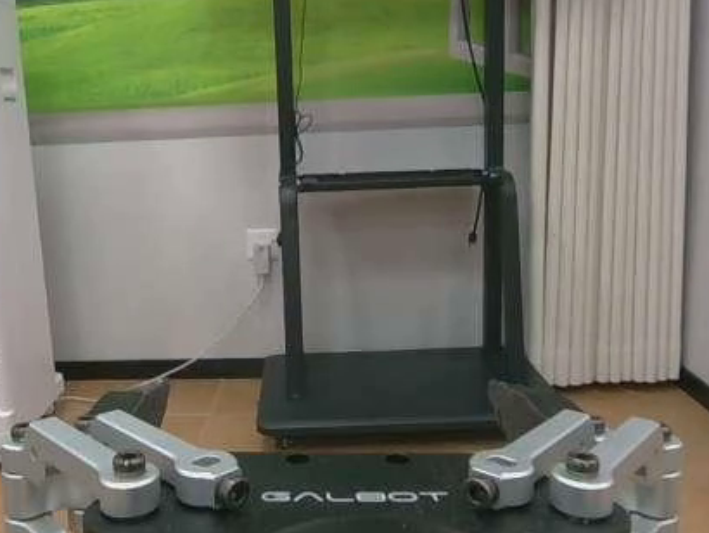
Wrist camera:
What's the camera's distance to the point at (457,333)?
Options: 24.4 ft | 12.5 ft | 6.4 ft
6.4 ft
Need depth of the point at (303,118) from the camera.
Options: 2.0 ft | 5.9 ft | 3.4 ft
5.9 ft
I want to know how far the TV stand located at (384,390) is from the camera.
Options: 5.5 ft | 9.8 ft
5.5 ft
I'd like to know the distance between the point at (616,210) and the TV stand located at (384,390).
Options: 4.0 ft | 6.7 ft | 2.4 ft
2.4 ft
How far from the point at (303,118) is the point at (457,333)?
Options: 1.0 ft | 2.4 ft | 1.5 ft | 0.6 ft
2.4 ft
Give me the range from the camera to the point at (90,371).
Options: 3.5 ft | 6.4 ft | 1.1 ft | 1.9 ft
6.4 ft
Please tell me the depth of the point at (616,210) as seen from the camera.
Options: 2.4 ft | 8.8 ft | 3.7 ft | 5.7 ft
5.7 ft
